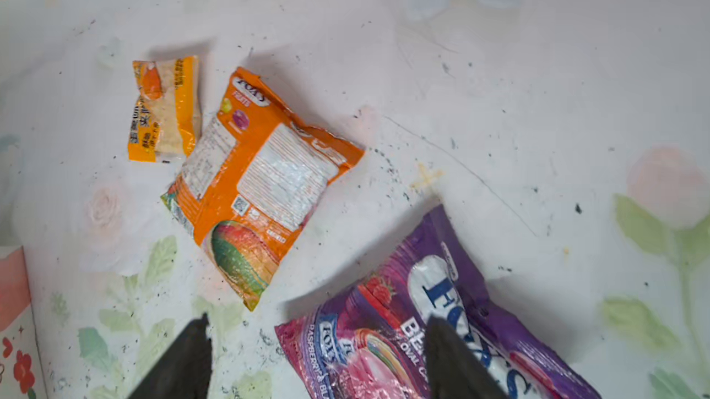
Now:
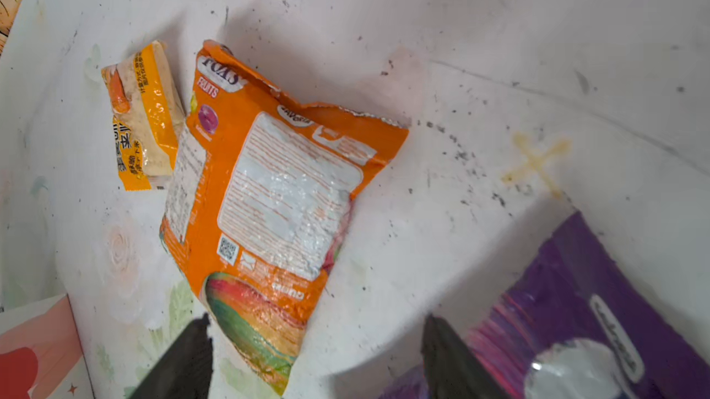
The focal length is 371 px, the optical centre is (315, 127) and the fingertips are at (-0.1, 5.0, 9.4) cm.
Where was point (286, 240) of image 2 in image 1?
[282, 203]
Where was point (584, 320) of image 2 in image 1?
[437, 249]
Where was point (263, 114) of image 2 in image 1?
[282, 124]
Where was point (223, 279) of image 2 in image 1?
[231, 225]
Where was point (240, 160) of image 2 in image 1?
[262, 149]
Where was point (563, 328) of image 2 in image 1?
[428, 251]
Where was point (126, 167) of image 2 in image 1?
[139, 141]
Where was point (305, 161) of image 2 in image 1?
[306, 157]
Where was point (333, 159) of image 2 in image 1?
[323, 158]
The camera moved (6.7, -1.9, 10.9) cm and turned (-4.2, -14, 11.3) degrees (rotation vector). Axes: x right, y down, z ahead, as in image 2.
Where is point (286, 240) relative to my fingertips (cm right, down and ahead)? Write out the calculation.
Match in image 1: (282, 203)
Lens distortion: small
With the camera's turn undone = (282, 203) rotated by (4.2, 14, -11.3) degrees = (385, 172)
Disparity in x = 385 − 286 = 99 px
Pixels from centre = 385 − 315 = 70 px
Depth = (focal length × move right − pixels from centre × move ahead) / disparity = (371 × 6.7 − 70 × 10.9) / 99 = (2485.7 − 763) / 99 = 1722.7 / 99 = 17.4 cm
Right of the camera ≈ -1.4 cm
Down from the camera ≈ 5.0 cm
Offset = (right, down, depth) − fingertips = (-1.4, 5.0, 17.4) − (-0.1, 5.0, 9.4) = (-1.3, 0.0, 8.0) cm
Between the fingers? no
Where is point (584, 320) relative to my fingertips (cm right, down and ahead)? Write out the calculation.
Match in image 1: (437, 249)
Lens distortion: small
With the camera's turn undone = (437, 249) rotated by (4.2, 14, -11.3) degrees = (567, 195)
Disparity in y = 195 − 320 = -125 px
Pixels from centre = 195 − 127 = 68 px
Depth = (focal length × move down − pixels from centre × move ahead) / disparity = (371 × (-1.9) − 68 × 10.9) / (-125) = (-704.9 − 741.2) / (-125) = -1446.1 / (-125) = 11.6 cm
Right of the camera ≈ 8.4 cm
Down from the camera ≈ 5.6 cm
Offset = (right, down, depth) − fingertips = (8.4, 5.6, 11.6) − (-0.1, 5.0, 9.4) = (8.5, 0.6, 2.2) cm
Between the fingers? no
